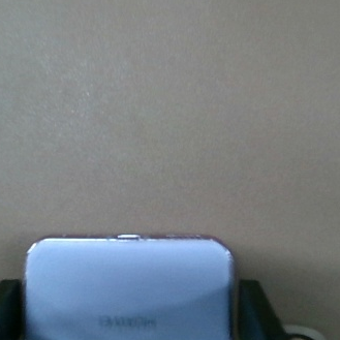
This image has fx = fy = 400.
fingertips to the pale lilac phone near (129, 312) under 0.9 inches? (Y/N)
N.
